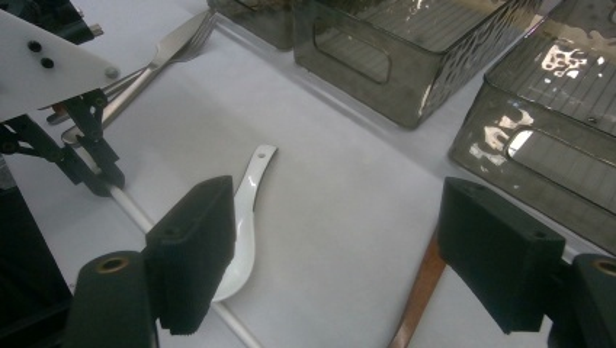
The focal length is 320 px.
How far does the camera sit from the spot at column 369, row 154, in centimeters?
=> Approx. 26.0 cm.
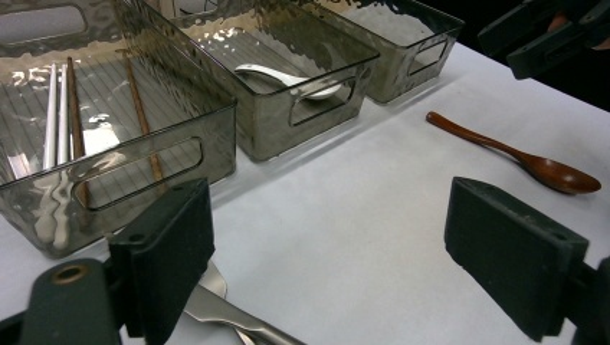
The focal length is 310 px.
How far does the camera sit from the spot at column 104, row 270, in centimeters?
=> Approx. 6.0 cm.
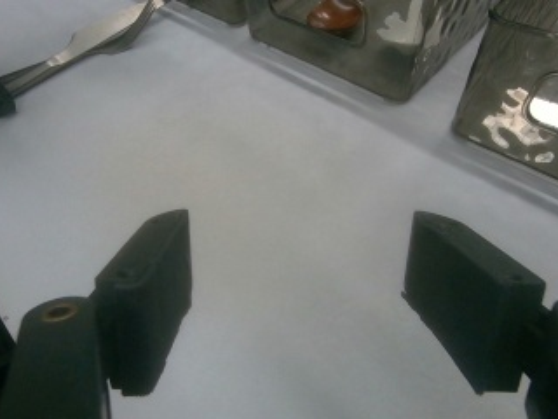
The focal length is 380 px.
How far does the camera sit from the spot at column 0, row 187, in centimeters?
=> Approx. 25.2 cm.
